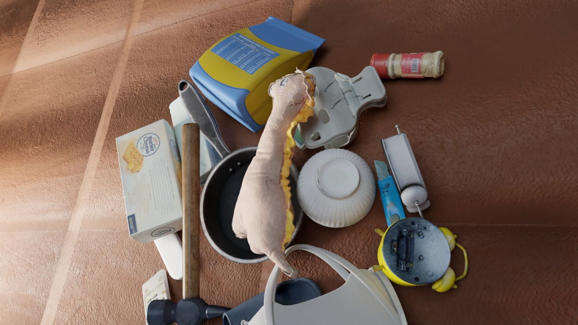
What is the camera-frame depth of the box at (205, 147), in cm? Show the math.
Edge pixels: (168, 106), (210, 172)
Physical size parallel to the image plane ≈ 15.0 cm
Size in the image = √((210 - 168)² + (172 - 106)²) = 78 px
Focal length ≈ 410 px
Depth = focal length · physical size / size in the image = 410 · 15.0 / 78 = 78.8 cm
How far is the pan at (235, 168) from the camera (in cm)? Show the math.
Edge pixels: (192, 83), (222, 255)
Physical size parallel to the image plane ≈ 29.3 cm
Size in the image = √((222 - 192)² + (255 - 83)²) = 175 px
Depth = focal length · physical size / size in the image = 410 · 29.3 / 175 = 68.6 cm
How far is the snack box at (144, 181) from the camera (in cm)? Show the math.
Edge pixels: (144, 126), (160, 237)
Physical size parallel to the image plane ≈ 20.7 cm
Size in the image = √((160 - 144)² + (237 - 126)²) = 112 px
Depth = focal length · physical size / size in the image = 410 · 20.7 / 112 = 75.8 cm
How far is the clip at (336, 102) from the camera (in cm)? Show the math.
Edge pixels: (372, 66), (298, 147)
Physical size parallel to the image plane ≈ 17.1 cm
Size in the image = √((372 - 298)² + (147 - 66)²) = 110 px
Depth = focal length · physical size / size in the image = 410 · 17.1 / 110 = 63.7 cm
